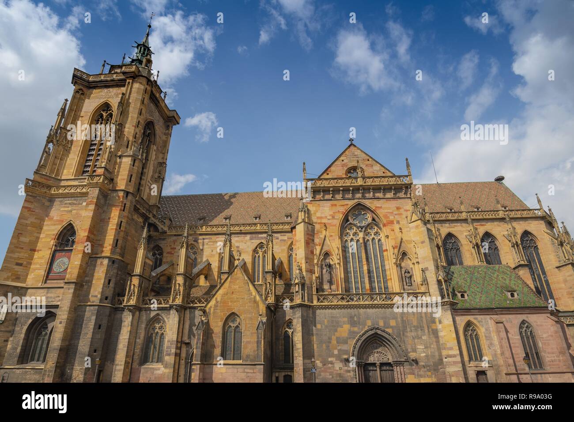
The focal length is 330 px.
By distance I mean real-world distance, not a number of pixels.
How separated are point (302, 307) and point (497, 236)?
817 inches

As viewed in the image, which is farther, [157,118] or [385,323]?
[157,118]

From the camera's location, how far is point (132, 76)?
30562 mm

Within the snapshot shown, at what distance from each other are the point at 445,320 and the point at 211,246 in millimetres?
19730

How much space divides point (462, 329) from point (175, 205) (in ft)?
95.2

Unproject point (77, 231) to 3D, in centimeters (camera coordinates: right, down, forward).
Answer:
(-1538, 150, 2383)

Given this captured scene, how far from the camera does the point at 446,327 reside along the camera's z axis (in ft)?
63.0

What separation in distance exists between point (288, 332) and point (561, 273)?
2355 centimetres

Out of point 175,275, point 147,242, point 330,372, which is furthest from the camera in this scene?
point 147,242

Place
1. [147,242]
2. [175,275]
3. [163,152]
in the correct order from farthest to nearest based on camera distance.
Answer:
1. [163,152]
2. [147,242]
3. [175,275]

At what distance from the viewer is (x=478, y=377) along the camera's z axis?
19.0m

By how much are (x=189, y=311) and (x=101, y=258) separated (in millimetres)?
7313

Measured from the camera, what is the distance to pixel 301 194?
33812mm

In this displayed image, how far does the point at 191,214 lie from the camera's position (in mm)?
33781

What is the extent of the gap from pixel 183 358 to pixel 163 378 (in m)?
1.57

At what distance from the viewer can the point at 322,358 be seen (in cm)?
1902

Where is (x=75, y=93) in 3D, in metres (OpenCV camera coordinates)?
(-19.69, -10.96, 30.31)

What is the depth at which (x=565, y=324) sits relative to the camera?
2333 cm

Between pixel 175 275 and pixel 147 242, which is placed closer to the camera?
pixel 175 275

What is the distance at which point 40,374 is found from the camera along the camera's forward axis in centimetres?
1998

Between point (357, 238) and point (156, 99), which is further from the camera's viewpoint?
point (156, 99)

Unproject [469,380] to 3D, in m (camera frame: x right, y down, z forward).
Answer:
(10.43, 9.69, 18.58)

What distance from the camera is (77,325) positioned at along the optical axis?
824 inches
